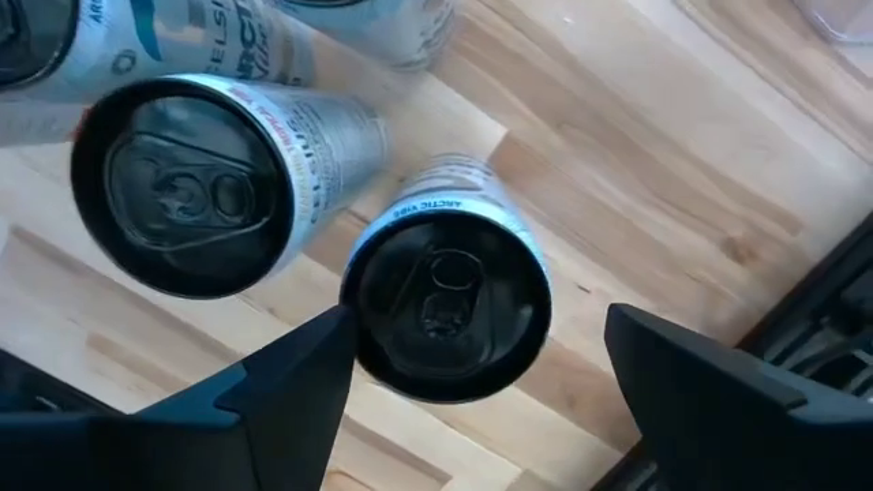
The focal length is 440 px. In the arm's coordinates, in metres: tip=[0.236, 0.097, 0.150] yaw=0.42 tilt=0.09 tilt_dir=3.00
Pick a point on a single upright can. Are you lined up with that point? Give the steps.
Single upright can: pixel (445, 300)
Going straight down, the gripper lands at: (486, 310)
Gap right in the image ~ -0.011 m
Gap up in the image ~ 0.003 m
Image right, in the arm's axes = (cos(yaw), sin(yaw)) = (cos(0.42), sin(0.42)) = (0.913, 0.408)
Image up, in the arm's axes = (-sin(yaw), cos(yaw)) = (-0.408, 0.913)
Move = gap right * image right + gap up * image up = -0.011 * (0.913, 0.408) + 0.003 * (-0.408, 0.913) = (-0.011, -0.002) m
Target = tip + move = (0.236, 0.097) + (-0.011, -0.002) = (0.225, 0.095) m
Length of the move = sqrt((-0.011)**2 + (-0.002)**2) = 0.011 m
Lined up (within 0.02 m)? 0.011 < 0.02, so yes
